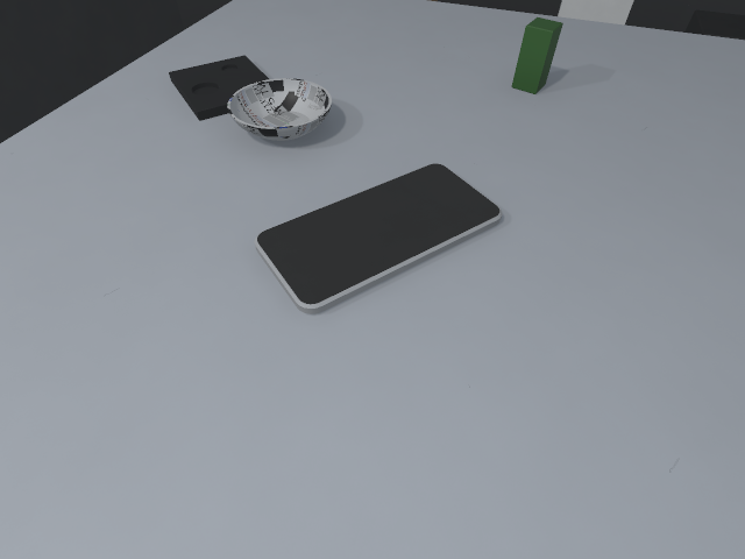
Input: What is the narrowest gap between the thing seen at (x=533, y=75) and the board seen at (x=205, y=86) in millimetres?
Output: 224
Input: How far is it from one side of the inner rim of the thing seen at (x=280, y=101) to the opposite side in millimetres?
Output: 82
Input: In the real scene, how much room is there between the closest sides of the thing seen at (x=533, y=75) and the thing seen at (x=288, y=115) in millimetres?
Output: 185
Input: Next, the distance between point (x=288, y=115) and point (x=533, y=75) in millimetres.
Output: 234
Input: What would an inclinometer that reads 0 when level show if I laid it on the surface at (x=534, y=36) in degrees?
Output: 90
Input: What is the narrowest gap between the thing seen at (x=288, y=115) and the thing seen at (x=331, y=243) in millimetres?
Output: 80
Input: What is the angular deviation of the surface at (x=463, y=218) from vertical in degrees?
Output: 90
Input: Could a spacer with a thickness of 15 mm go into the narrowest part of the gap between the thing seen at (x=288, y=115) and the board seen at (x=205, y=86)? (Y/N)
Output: N
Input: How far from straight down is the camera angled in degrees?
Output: 42
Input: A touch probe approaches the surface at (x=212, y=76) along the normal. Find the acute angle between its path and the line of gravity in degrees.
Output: 1
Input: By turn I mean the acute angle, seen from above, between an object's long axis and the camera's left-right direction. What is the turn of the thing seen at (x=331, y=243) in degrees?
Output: 34
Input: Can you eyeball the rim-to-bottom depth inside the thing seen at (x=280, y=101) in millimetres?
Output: 21
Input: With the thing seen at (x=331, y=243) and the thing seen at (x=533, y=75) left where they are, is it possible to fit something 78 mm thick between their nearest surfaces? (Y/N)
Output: Y
